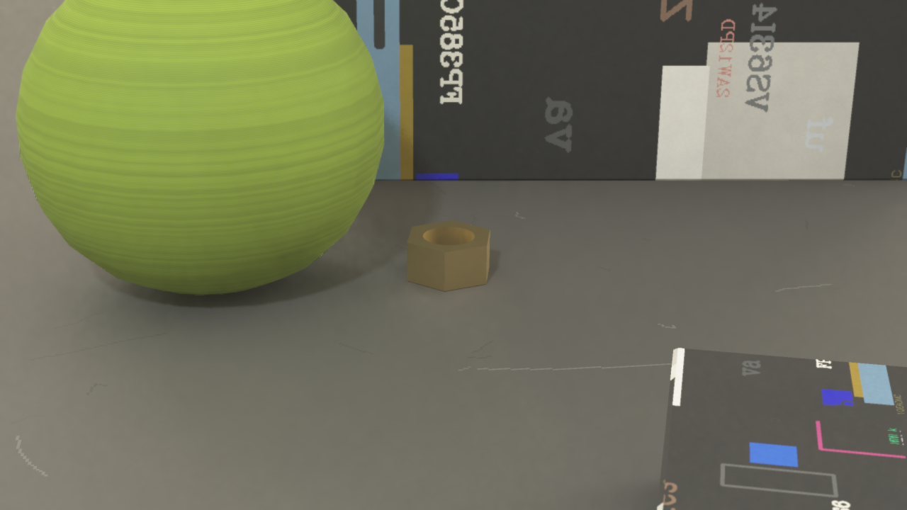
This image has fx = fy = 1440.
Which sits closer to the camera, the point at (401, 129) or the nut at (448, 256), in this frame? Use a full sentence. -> Looking at the point at (401, 129) and the nut at (448, 256), the camera sits closer to the nut at (448, 256).
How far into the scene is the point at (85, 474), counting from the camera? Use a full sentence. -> The distance from the camera to the point at (85, 474) is 0.263 meters.
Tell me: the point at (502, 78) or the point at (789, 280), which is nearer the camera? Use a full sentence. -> Of the point at (502, 78) and the point at (789, 280), nearest the camera position is the point at (789, 280).
